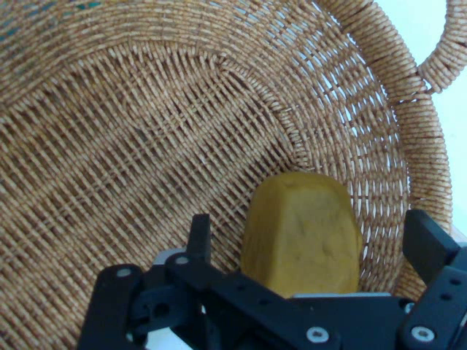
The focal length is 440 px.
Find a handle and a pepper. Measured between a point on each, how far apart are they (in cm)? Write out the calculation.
Handle: pixel (437, 58), depth ~ 21.6 cm
Pepper: pixel (303, 236), depth ~ 21.4 cm
Offset in the image plane ~ 10.8 cm
Depth offset = 21.6 - 21.4 = 0.2 cm
Straight-line distance = sqrt(offset in the image plane**2 + depth offset**2) = sqrt(10.8**2 + 0.2**2) = 10.8 cm
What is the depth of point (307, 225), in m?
0.216
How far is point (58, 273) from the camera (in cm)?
23.5
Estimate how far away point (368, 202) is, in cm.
25.9
